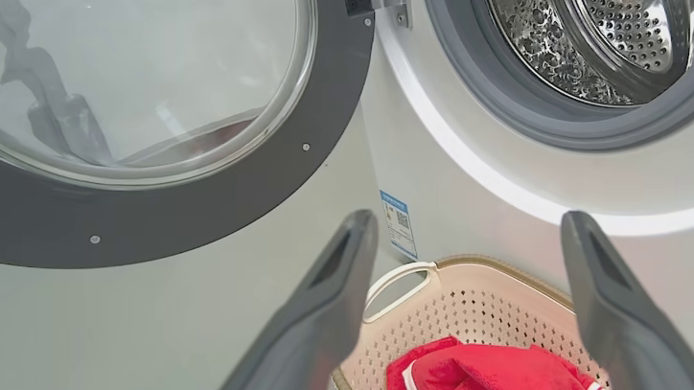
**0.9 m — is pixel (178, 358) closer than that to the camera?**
yes

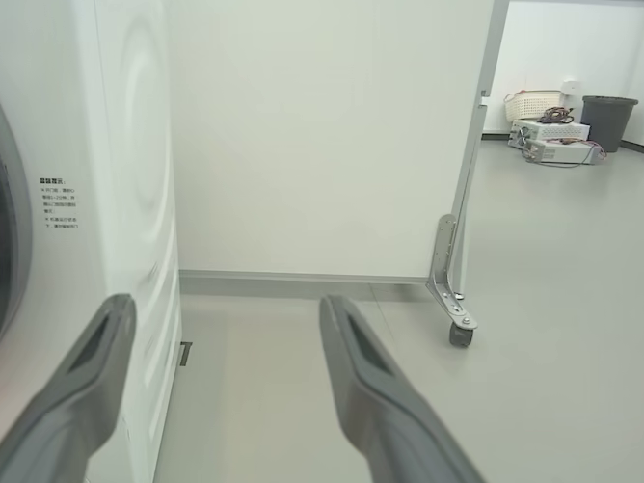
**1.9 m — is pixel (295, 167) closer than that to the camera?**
yes

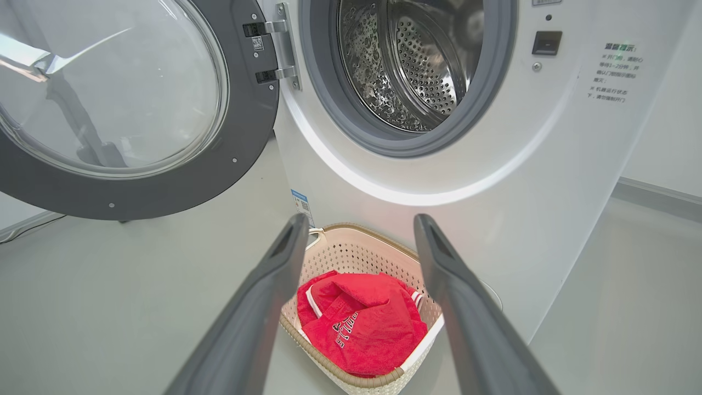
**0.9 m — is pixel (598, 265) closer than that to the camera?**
yes

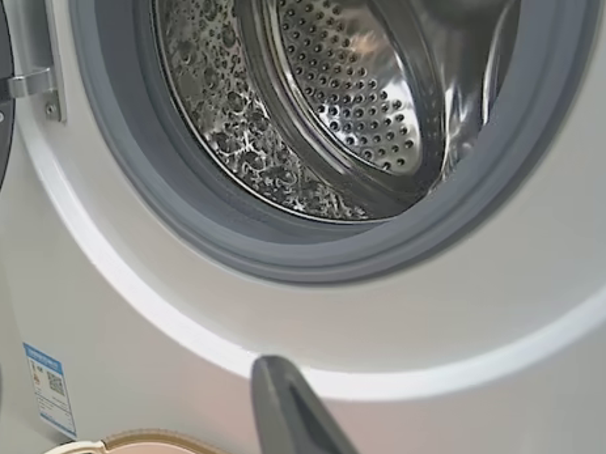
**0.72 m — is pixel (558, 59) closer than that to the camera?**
yes

